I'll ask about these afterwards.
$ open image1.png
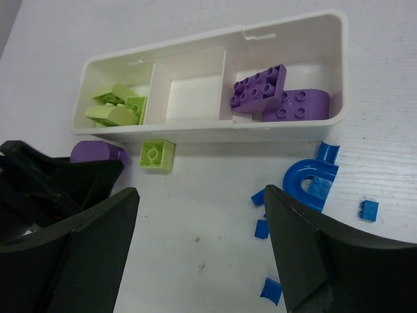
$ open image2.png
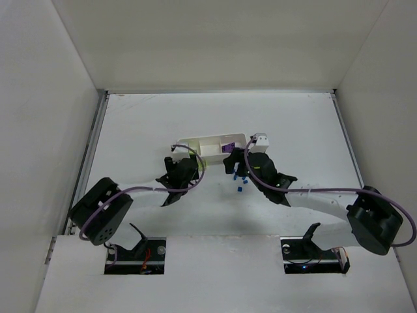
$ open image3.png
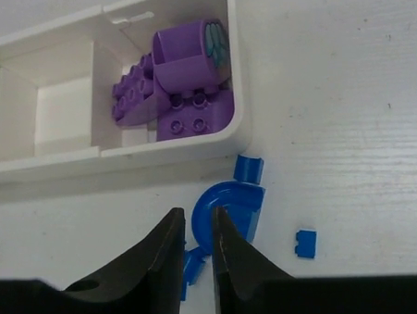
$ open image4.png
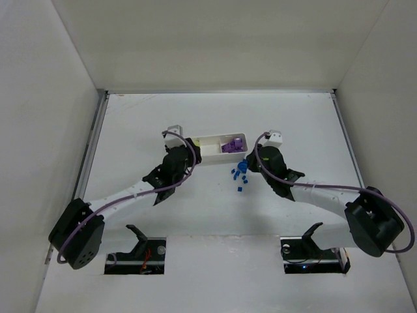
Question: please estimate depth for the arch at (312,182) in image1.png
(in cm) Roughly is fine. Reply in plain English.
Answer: The z-distance from the camera to the arch at (312,182) in image1.png is 22 cm.

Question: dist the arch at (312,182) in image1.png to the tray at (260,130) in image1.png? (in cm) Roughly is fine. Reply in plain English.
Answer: Measured in 3D, the distance from the arch at (312,182) in image1.png to the tray at (260,130) in image1.png is 6 cm.

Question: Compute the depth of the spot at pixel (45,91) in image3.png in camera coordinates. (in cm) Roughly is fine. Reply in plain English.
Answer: The camera sees the spot at pixel (45,91) in image3.png at a depth of 31 cm.

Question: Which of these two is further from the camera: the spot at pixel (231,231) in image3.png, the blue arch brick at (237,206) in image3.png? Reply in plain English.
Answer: Of the spot at pixel (231,231) in image3.png and the blue arch brick at (237,206) in image3.png, the camera is farther from the blue arch brick at (237,206) in image3.png.

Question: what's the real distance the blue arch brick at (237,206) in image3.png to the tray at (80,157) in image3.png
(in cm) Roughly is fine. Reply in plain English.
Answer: Straight-line distance, the blue arch brick at (237,206) in image3.png to the tray at (80,157) in image3.png: 10 cm.

